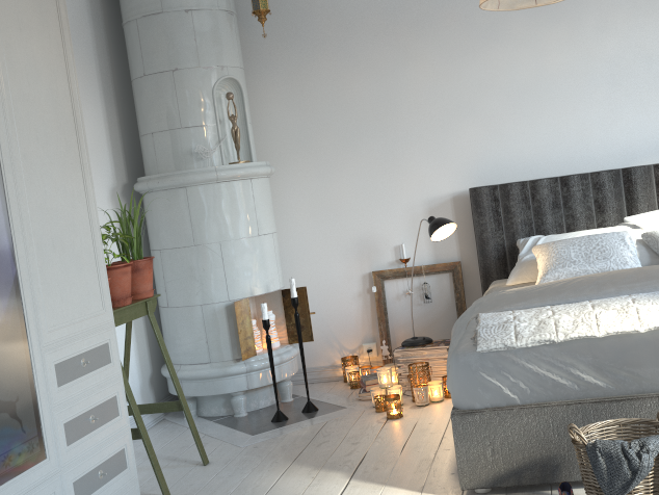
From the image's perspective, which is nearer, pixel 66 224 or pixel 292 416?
pixel 66 224

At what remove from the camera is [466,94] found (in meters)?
5.26

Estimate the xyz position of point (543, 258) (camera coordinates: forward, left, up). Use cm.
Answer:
(449, -105, -5)

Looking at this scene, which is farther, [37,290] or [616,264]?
[616,264]

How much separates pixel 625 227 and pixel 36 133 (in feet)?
10.0

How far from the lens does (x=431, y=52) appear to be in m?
5.28

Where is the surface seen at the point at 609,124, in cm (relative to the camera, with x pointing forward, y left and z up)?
(509, -158, 69)

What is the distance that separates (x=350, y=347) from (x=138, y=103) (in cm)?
188

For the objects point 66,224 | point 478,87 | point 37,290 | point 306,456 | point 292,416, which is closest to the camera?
point 37,290

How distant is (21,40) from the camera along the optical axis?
9.82 ft

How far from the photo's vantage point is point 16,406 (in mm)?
3358

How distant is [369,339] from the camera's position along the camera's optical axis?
5.53 meters

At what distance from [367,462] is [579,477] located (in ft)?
3.33

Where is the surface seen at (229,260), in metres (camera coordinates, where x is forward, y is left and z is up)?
(4.93, 0.53, -0.07)

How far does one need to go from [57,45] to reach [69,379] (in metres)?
1.13

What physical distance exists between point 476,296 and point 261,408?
4.56 feet

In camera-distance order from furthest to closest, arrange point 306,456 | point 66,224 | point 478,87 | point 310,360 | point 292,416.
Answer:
point 310,360, point 478,87, point 292,416, point 306,456, point 66,224

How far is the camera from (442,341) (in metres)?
5.10

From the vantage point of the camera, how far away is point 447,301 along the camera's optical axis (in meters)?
5.40

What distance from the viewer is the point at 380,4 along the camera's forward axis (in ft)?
17.5

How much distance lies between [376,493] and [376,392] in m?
1.29

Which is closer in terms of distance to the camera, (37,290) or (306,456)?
(37,290)

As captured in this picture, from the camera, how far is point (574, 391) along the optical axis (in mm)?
3110
